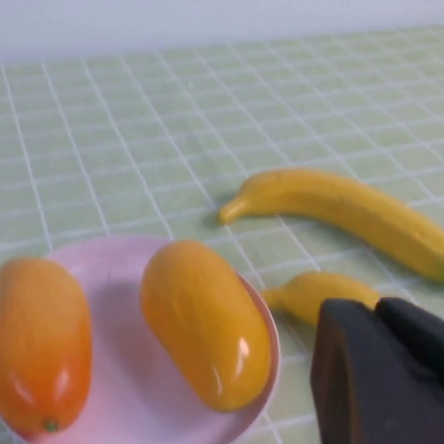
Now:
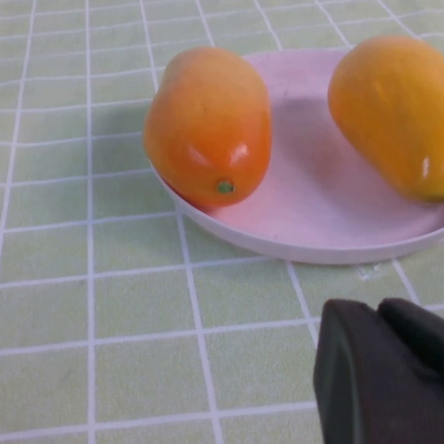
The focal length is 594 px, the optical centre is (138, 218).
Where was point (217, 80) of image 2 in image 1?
[39, 312]
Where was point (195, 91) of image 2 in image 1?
[20, 328]
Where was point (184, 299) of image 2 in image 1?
out of view
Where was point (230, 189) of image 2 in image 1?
[55, 428]
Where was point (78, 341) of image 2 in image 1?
out of view
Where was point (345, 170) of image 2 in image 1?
[160, 364]
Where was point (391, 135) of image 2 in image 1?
[188, 354]
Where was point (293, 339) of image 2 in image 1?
out of view
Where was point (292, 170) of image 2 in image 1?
[115, 367]
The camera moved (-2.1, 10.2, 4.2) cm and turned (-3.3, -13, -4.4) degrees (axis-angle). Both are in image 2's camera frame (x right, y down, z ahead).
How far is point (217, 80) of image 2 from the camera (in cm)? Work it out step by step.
Match in image 1: (39, 312)
Lens distortion: small
Corrected for the turn = (39, 312) rotated by (3.3, 13, 4.4) degrees = (169, 274)
Shift in y = 274 - 80 = 194 px
Pixels from centre = 274 - 218 = 56 px
Depth = (focal length · move down - pixels from centre · move ahead) / shift = (594 · 10.2 - 56 · 4.2) / 194 = (6058.8 - 235.2) / 194 = 5823.6 / 194 = 30.0 cm
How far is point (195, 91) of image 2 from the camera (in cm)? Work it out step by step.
Match in image 1: (20, 328)
Lens distortion: small
Corrected for the turn = (20, 328) rotated by (3.3, 13, 4.4) degrees = (150, 287)
Shift in y = 287 - 91 = 196 px
Pixels from centre = 287 - 218 = 69 px
Depth = (focal length · move down - pixels from centre · move ahead) / shift = (594 · 10.2 - 69 · 4.2) / 196 = (6058.8 - 289.8) / 196 = 5769 / 196 = 29.4 cm
